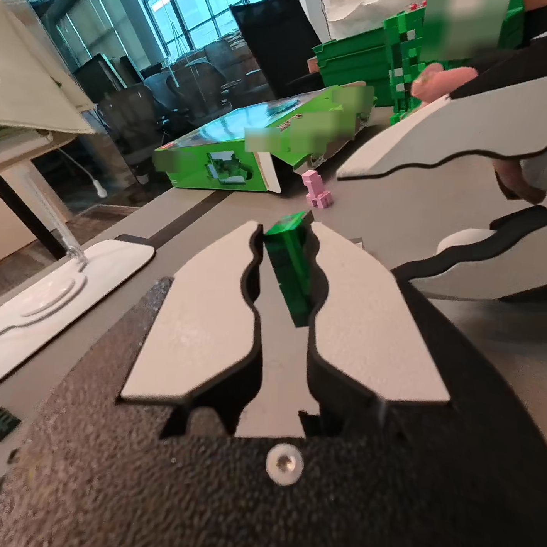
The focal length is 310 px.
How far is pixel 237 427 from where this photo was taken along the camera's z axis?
0.596ft

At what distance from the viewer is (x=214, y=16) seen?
4.355m

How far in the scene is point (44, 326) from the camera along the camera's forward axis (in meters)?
0.335

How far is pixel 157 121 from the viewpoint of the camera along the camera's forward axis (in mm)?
2880

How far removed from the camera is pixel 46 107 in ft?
1.050

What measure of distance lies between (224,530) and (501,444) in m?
0.049

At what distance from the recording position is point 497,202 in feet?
0.815

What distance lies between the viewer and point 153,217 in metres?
0.503

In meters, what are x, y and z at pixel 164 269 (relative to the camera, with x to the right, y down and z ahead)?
(-0.122, -0.008, 0.353)

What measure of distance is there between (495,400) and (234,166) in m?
0.420

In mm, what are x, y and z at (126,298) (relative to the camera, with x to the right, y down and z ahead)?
(-152, 23, 332)

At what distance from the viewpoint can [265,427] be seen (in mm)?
176

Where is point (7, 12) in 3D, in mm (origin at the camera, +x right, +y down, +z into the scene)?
(-302, -299, 337)

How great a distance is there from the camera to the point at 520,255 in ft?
0.422

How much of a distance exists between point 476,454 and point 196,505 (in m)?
0.047
